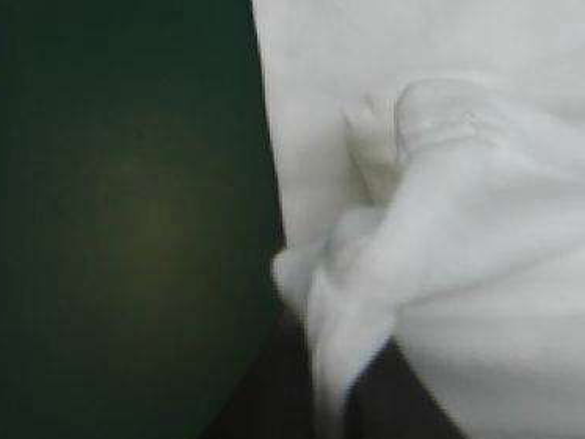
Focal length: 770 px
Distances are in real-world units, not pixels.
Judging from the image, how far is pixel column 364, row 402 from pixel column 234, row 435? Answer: Roughly 1.6 cm in a straight line.
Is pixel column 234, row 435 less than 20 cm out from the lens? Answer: Yes
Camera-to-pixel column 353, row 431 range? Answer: Its depth is about 8.9 cm.
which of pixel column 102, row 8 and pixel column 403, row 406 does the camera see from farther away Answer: Pixel column 102, row 8.
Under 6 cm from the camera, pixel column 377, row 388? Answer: No
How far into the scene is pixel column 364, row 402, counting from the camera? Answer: Somewhere near 9.0 cm.
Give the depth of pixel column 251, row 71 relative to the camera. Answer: It's 22.4 cm away.
